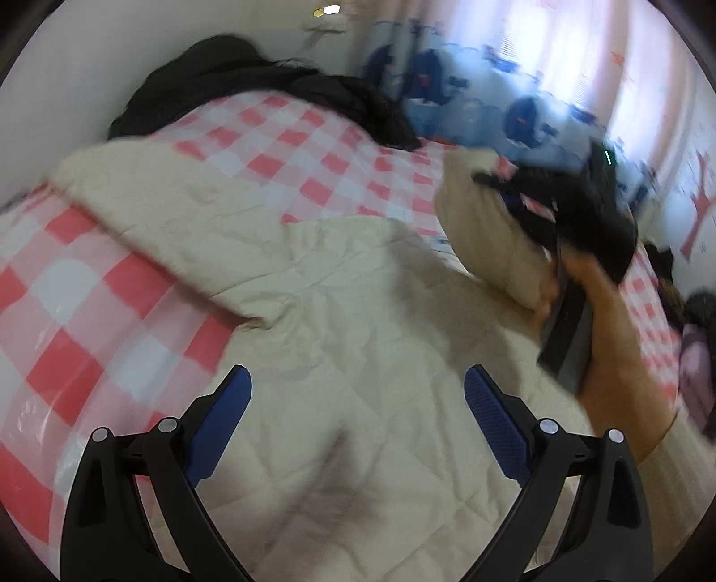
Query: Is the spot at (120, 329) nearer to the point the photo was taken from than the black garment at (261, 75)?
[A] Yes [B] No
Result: A
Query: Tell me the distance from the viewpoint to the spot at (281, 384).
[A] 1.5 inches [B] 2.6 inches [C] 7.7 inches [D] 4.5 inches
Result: C
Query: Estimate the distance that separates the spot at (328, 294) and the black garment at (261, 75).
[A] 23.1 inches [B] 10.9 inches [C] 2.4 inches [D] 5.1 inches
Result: A
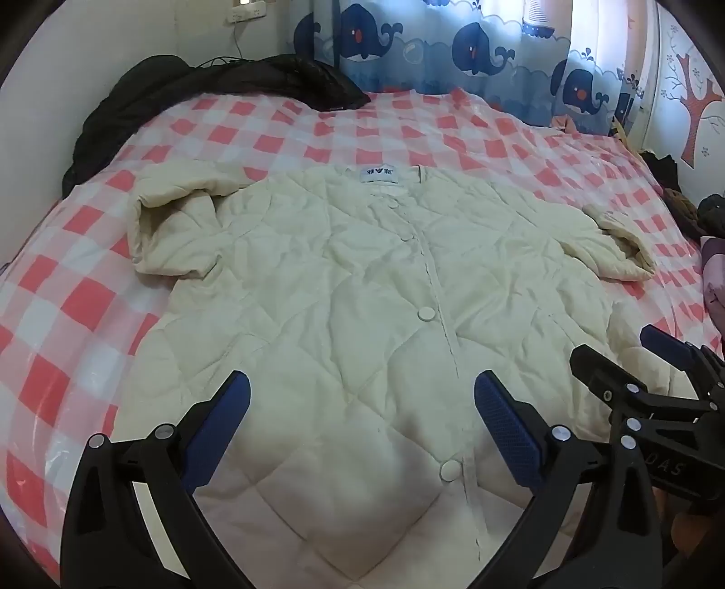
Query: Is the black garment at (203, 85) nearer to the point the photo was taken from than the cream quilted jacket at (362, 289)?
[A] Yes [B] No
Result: B
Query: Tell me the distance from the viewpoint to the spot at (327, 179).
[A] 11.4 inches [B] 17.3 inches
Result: B
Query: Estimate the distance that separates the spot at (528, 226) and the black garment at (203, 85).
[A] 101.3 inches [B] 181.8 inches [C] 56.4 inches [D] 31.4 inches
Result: D
